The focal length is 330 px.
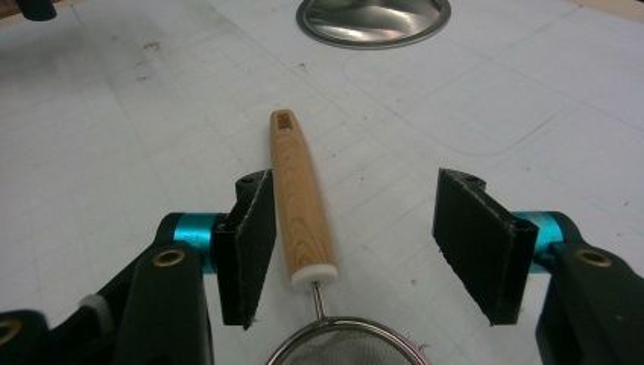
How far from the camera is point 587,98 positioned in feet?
0.717

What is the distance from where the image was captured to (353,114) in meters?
0.228

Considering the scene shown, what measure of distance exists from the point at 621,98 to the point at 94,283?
1.087 feet

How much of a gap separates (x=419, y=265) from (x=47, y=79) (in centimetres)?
34.7

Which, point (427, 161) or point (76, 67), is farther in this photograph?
point (76, 67)

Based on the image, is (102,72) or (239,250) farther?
(102,72)

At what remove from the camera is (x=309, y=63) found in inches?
10.75

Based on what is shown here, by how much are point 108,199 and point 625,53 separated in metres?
0.373

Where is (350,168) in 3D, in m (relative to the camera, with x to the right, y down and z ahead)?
(0.017, -0.008, 0.197)

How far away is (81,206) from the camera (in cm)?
19.5

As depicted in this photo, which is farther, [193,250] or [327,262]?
[327,262]

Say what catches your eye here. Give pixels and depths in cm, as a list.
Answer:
- handle [303, 206]: 15.8 cm

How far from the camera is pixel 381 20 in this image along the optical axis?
0.295 meters

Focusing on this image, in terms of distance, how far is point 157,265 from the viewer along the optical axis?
0.191 feet

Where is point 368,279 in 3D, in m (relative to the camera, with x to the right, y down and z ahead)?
(0.022, 0.045, 0.153)

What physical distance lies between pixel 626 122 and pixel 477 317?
0.165 metres

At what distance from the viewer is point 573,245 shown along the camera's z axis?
0.067m

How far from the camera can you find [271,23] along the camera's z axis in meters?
0.325
